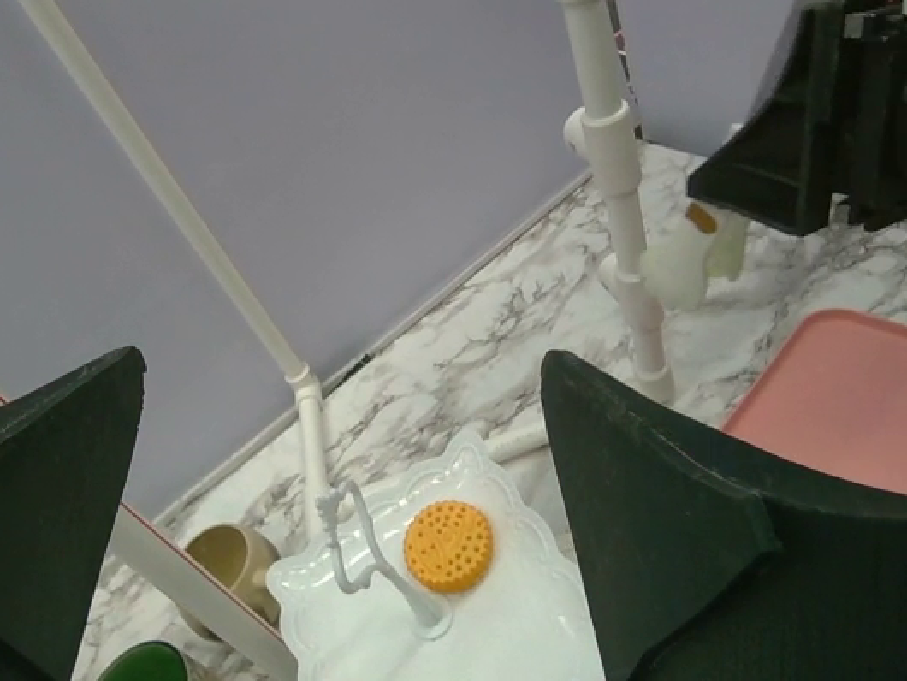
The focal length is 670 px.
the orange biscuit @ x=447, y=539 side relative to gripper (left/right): Right.
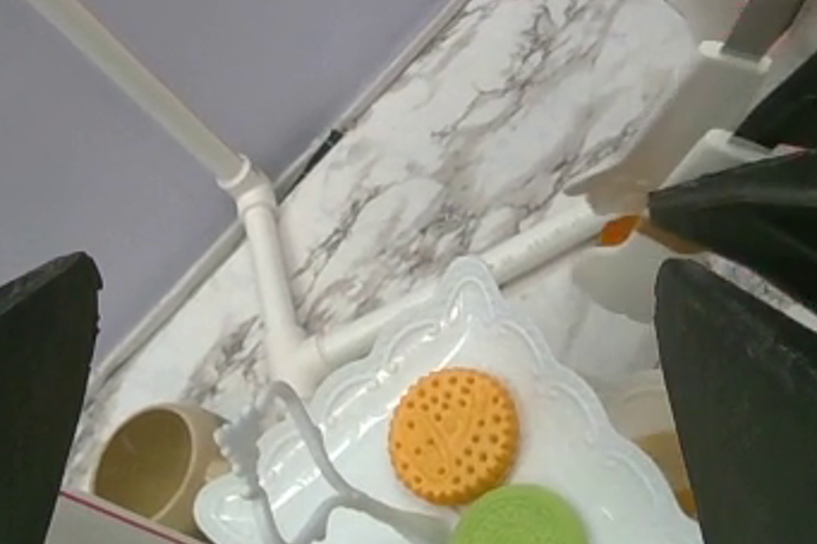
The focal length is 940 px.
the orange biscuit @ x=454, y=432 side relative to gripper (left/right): Right.
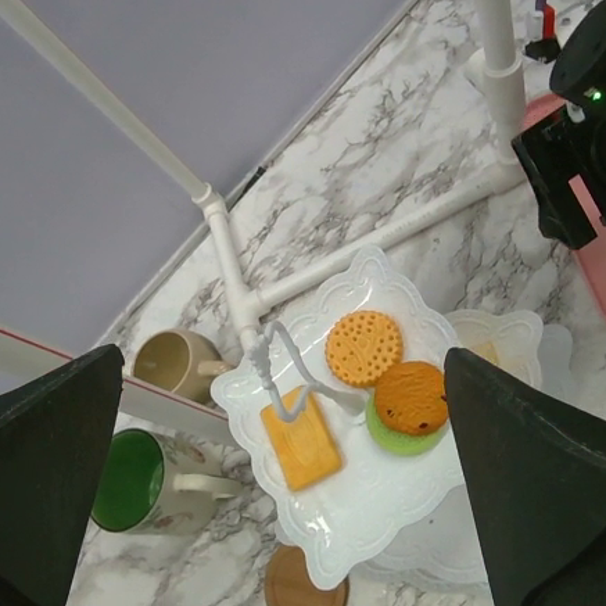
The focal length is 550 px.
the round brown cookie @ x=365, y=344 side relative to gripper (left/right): Right.
